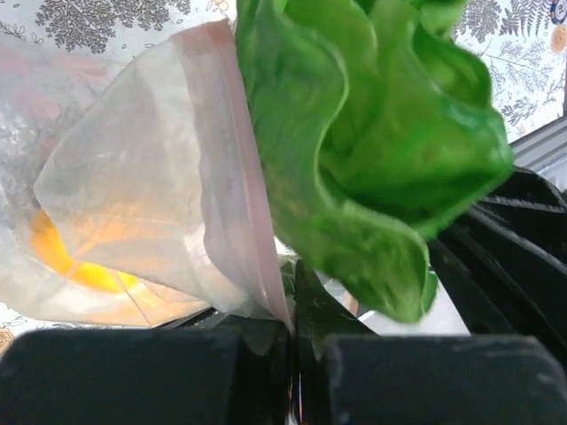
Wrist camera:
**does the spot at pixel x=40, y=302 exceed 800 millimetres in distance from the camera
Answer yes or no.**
No.

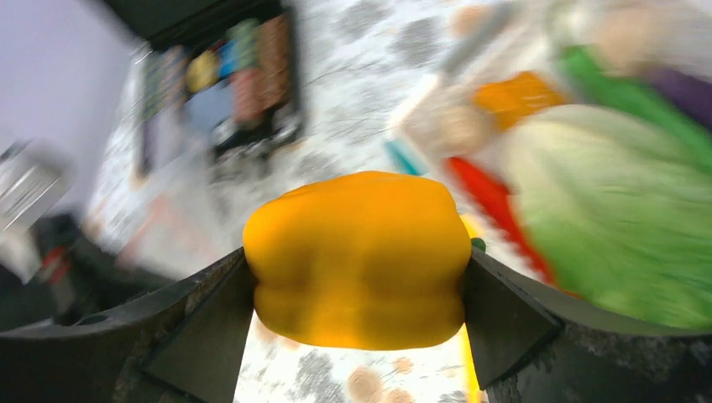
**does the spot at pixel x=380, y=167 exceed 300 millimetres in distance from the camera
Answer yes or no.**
Yes.

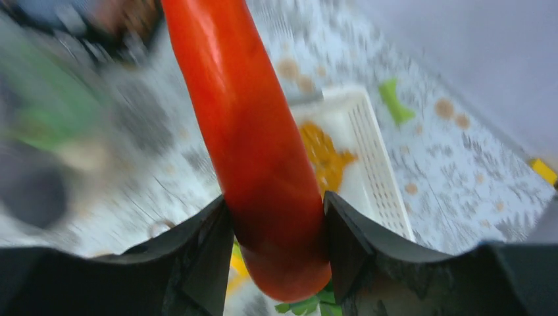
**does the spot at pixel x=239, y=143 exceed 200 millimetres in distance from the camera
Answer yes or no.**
No.

